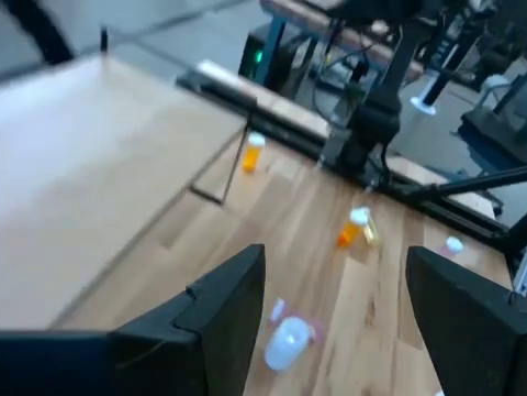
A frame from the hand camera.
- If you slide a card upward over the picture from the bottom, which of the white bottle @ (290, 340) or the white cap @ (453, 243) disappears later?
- The white cap
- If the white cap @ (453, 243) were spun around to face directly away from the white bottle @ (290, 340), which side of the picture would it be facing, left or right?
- Right
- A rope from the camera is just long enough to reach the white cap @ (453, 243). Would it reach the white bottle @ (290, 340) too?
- Yes
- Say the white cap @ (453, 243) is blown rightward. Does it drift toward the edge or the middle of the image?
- The edge
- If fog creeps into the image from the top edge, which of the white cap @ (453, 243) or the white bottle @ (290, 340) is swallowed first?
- The white cap
